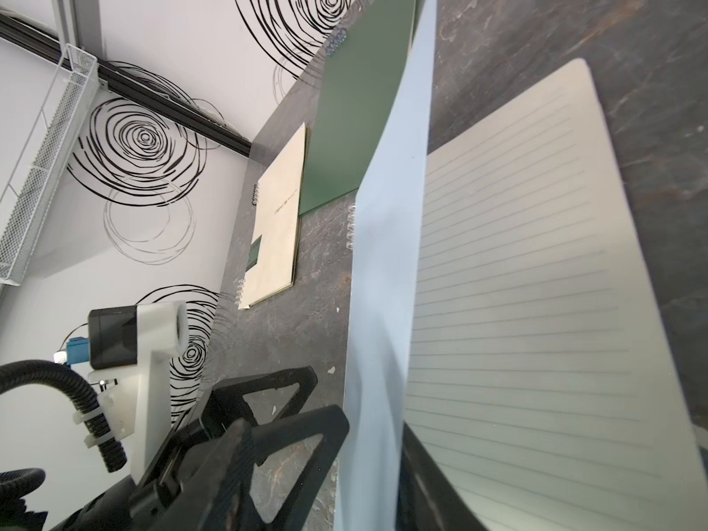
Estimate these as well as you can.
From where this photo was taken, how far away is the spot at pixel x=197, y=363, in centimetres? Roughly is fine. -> 67 centimetres
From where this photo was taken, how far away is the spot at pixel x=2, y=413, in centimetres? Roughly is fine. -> 46 centimetres
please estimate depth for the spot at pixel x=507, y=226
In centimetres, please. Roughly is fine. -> 19 centimetres
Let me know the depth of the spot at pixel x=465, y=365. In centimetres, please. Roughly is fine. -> 19 centimetres
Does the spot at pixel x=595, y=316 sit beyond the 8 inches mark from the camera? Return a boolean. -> False
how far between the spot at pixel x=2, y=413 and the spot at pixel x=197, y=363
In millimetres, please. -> 333 millimetres
